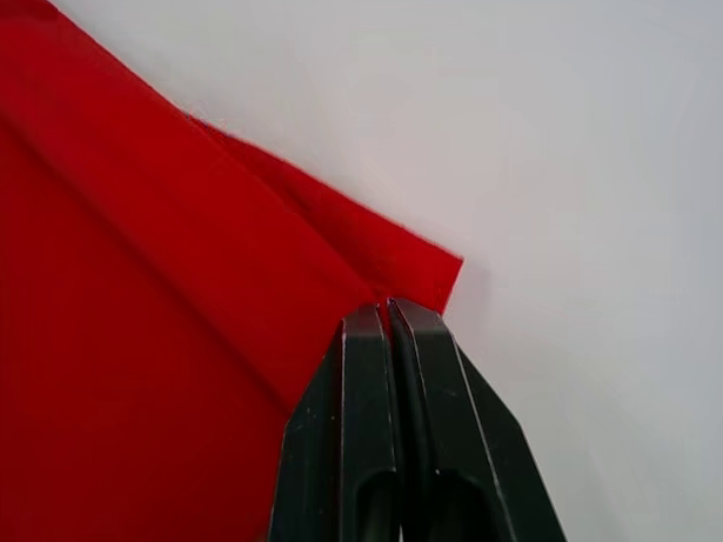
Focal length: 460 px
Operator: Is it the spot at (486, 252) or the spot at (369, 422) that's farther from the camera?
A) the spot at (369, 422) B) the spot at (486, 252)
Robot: B) the spot at (486, 252)
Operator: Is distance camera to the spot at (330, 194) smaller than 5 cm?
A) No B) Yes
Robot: A) No
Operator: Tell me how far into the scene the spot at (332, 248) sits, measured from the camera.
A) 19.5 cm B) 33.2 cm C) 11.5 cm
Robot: C) 11.5 cm
